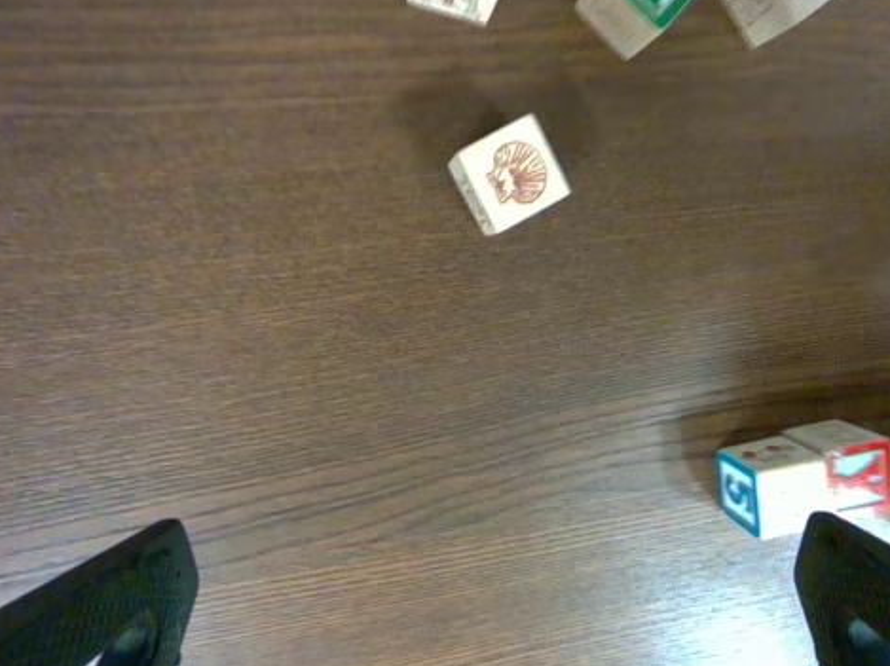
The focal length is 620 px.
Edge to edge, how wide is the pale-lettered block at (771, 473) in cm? roughly 4.4 centimetres
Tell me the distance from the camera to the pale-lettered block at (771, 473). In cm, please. roughly 23.8 centimetres
